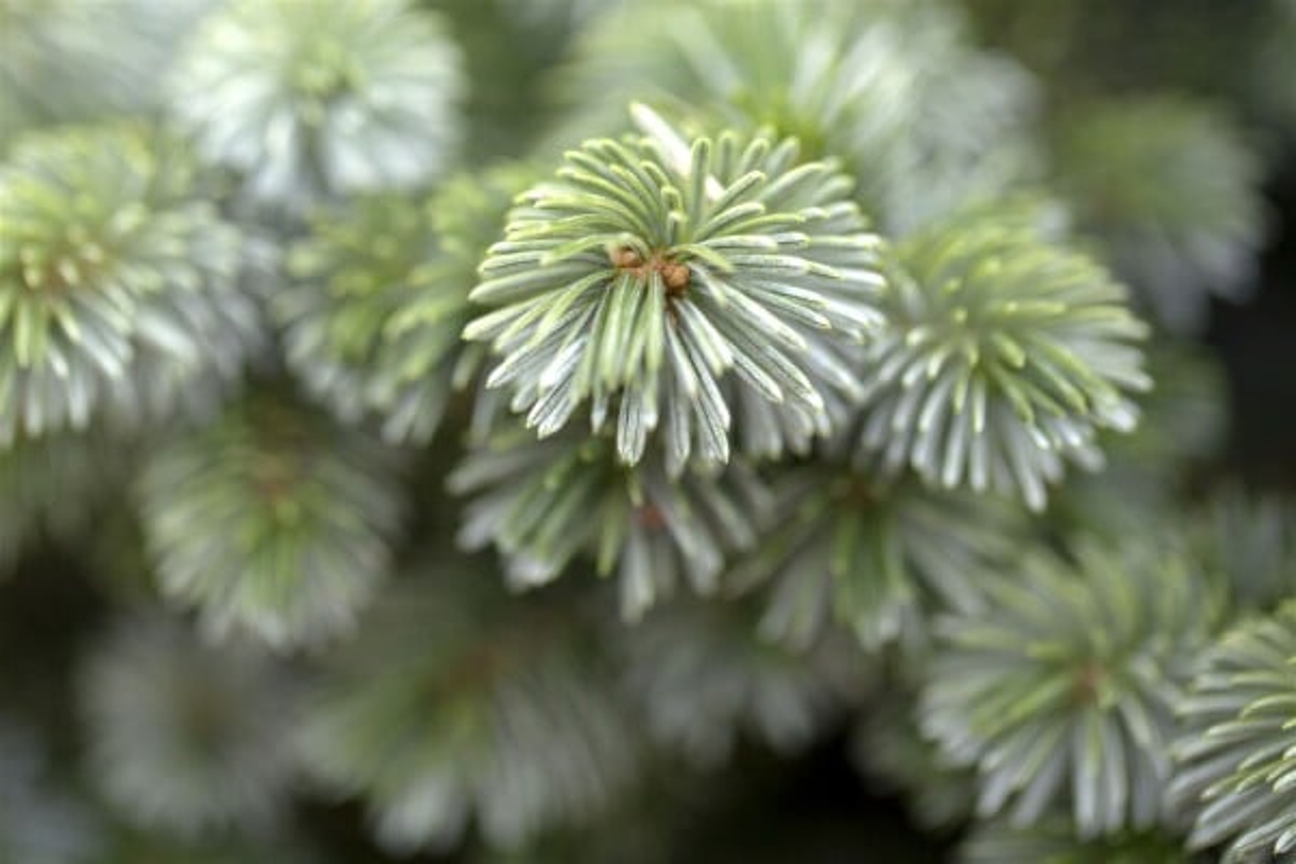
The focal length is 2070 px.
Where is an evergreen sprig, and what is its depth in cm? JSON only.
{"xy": [677, 290], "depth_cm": 15.8}
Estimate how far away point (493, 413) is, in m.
0.17
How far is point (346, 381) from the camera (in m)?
0.18
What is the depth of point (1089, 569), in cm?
18.7
